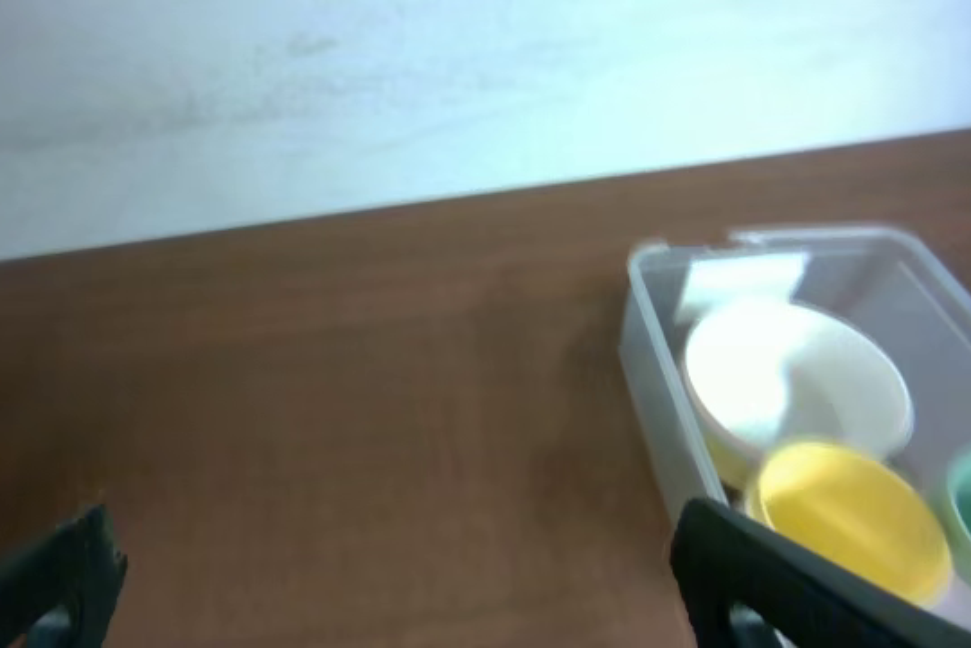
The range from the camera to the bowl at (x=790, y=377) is 393 mm.
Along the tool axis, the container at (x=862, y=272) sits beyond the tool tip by 304 mm.
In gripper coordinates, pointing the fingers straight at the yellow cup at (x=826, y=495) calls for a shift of 215 mm right and 134 mm down.
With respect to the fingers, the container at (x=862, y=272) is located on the right.
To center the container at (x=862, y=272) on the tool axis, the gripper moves 316 mm right and 70 mm down.
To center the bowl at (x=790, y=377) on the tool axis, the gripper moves 263 mm right and 132 mm down.
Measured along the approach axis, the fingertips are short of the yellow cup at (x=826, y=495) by 155 mm.
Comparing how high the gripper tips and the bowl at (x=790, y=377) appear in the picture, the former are lower.
